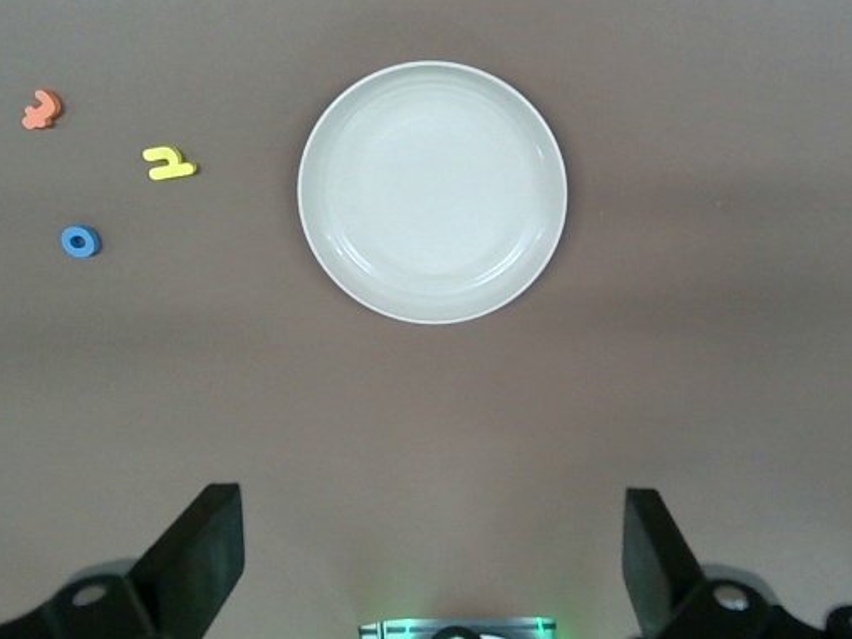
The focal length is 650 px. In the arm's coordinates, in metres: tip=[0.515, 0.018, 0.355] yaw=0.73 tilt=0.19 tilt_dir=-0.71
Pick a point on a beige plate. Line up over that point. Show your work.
Beige plate: pixel (433, 190)
Where the gripper would land: (451, 205)
Offset right in the picture ≈ -0.013 m
Offset up in the picture ≈ 0.012 m
Picture right, in the arm's axes = (cos(yaw), sin(yaw)) = (cos(0.73), sin(0.73)) = (0.745, 0.667)
Picture up, in the arm's axes = (-sin(yaw), cos(yaw)) = (-0.667, 0.745)
Move = offset right × picture right + offset up × picture up = -0.013 × (0.745, 0.667) + 0.012 × (-0.667, 0.745) = (-0.018, 0.000) m
Target = tip + move = (0.515, 0.018) + (-0.018, 0.000) = (0.497, 0.018) m
Length of the move = √((-0.018)² + 0.000²) = 0.018 m
Lined up already (within 0.02 m)? 0.018 < 0.02, so yes
